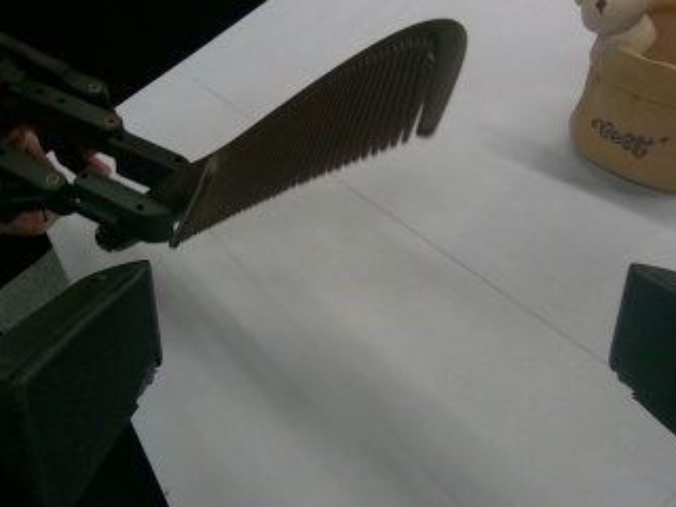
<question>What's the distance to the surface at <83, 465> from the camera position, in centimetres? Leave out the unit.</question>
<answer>6.5</answer>
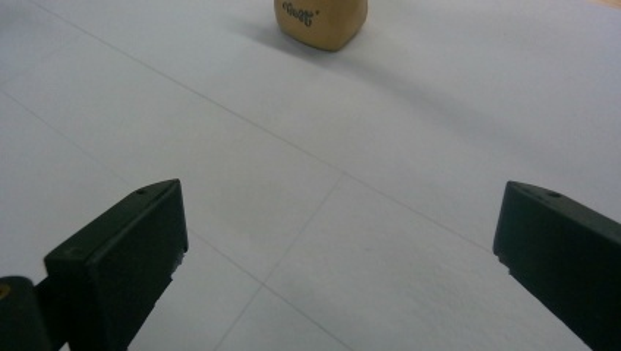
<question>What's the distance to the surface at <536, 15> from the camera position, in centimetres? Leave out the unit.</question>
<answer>30.5</answer>
